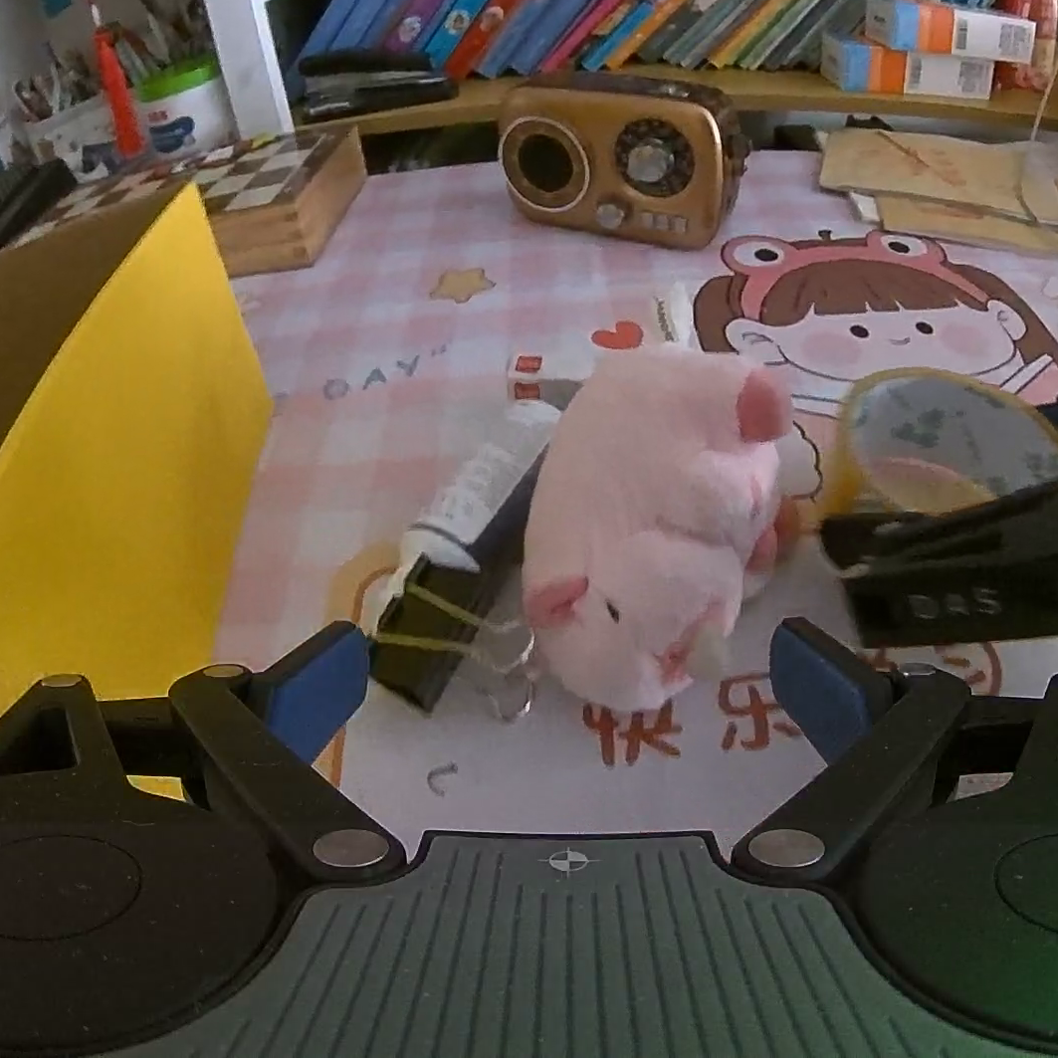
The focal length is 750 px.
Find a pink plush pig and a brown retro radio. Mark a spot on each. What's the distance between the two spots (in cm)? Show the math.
Pink plush pig: pixel (660, 522), depth ≈ 19.1 cm
Brown retro radio: pixel (620, 173), depth ≈ 38.5 cm
Gap in the image plane ≈ 16.9 cm
Depth gap = 38.5 − 19.1 = 19.4 cm
Distance = √(gap in the image plane² + depth gap²) = √(16.9² + 19.4²) = 25.7 cm
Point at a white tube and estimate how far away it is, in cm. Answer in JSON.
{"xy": [486, 482], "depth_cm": 24.1}
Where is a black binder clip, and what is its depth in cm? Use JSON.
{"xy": [431, 631], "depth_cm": 19.8}
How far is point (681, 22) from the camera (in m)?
0.536
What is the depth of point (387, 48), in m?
0.539
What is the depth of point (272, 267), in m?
0.424
